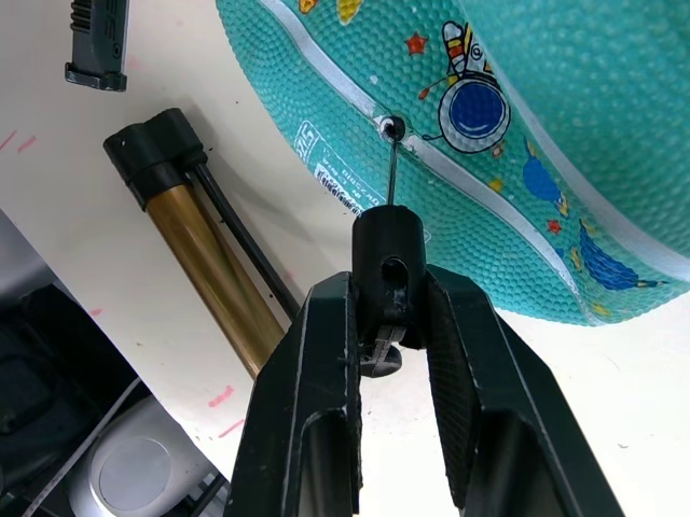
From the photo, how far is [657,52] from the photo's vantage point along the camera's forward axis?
0.063m

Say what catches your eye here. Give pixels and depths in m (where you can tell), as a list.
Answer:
- needle (392, 179)
- black fitting (386, 259): 0.094 m

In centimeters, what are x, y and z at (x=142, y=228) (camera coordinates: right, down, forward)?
(-12.6, -1.5, 26.1)

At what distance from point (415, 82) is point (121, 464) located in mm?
399

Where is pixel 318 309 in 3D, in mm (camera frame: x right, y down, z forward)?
(-5, 11, 80)

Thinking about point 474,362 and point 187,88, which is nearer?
point 474,362

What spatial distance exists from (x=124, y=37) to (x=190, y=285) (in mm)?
169

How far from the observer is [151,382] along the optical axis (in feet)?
0.923

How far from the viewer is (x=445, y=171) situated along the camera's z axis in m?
0.123

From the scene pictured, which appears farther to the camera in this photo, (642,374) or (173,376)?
(173,376)

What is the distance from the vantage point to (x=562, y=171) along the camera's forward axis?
81 mm

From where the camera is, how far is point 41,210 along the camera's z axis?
10.71 inches

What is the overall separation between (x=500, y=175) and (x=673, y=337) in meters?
0.167

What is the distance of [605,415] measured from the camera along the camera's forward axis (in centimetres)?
22.5

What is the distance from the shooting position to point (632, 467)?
228 mm

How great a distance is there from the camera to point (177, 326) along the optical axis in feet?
0.885

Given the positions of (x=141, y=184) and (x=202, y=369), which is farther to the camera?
(x=202, y=369)
